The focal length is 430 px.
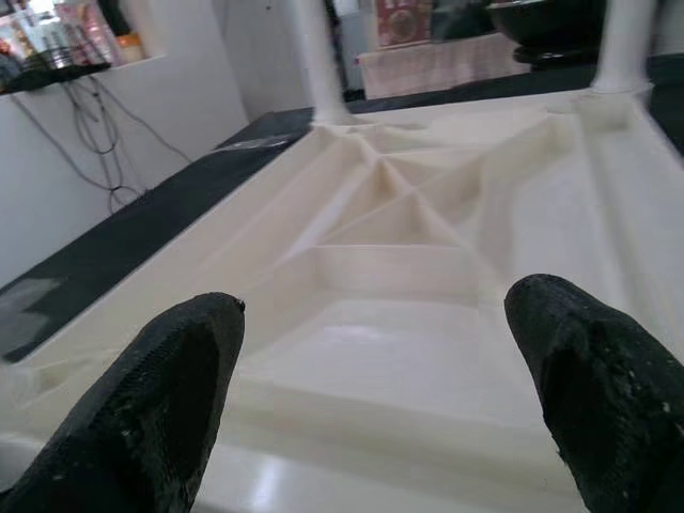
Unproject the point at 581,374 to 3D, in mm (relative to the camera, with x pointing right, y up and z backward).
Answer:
(40, -20, -71)

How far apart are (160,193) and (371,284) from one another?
38.3 centimetres

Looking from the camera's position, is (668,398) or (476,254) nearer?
(668,398)

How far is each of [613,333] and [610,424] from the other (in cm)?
1.4

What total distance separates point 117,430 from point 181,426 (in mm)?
13

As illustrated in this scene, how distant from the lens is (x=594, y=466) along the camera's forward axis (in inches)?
2.74

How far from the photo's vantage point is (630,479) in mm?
62

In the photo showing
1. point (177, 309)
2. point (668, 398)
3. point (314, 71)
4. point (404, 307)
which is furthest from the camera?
point (314, 71)

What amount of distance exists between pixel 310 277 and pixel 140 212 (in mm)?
319

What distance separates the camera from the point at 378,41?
1188 mm

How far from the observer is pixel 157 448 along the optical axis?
0.212 ft

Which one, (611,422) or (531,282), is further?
(531,282)

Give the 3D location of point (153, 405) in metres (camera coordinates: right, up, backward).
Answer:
(-0.027, -0.023, -0.064)

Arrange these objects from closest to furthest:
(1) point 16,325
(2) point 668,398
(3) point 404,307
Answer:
1. (2) point 668,398
2. (3) point 404,307
3. (1) point 16,325

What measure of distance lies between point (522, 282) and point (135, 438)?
0.081 metres

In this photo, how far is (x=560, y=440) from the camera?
80 millimetres

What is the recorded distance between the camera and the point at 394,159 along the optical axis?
0.354 m

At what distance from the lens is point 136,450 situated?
2.37 inches

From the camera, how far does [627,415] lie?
0.202 ft

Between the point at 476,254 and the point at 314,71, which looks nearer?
the point at 476,254

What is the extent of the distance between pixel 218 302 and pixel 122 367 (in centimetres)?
2.6

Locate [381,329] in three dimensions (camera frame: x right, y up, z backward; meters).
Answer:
(0.021, -0.038, -0.213)

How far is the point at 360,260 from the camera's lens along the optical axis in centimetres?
24.9
